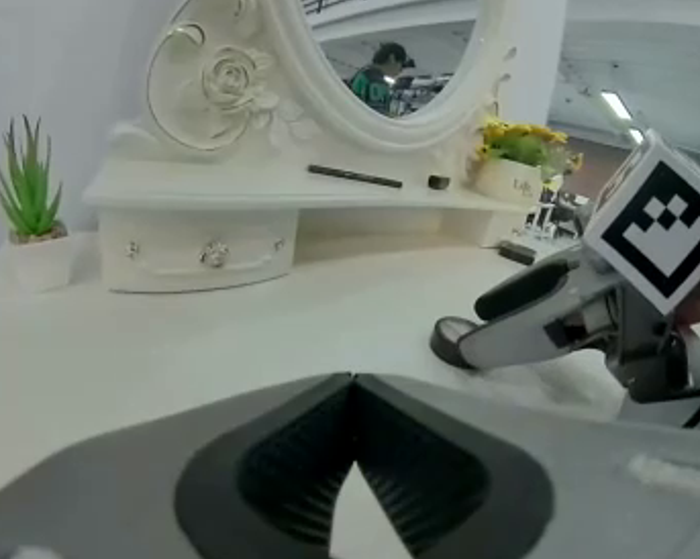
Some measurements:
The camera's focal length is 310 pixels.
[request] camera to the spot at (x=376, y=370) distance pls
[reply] The camera is 22.5 cm from the spot at (x=376, y=370).
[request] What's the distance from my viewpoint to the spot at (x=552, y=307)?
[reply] Roughly 17.6 cm from the viewpoint.
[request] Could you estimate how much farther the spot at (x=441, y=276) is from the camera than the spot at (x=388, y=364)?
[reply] Close to 16.9 cm.
